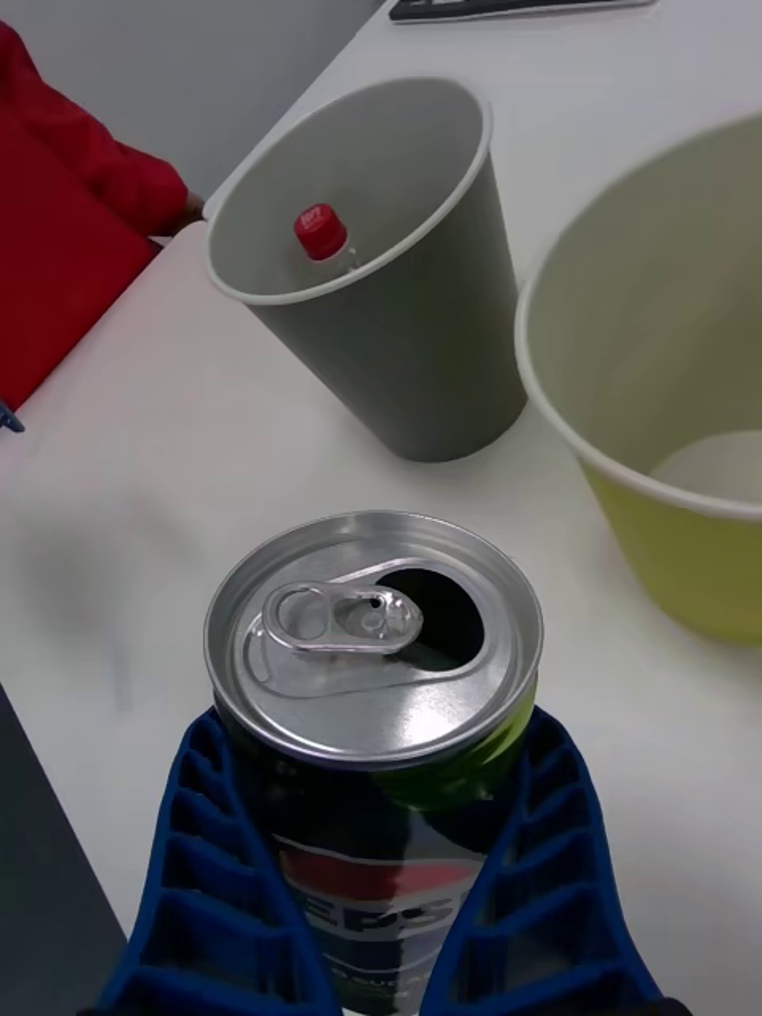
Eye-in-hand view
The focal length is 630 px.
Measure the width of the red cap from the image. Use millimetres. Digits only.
31
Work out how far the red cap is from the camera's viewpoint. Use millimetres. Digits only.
418
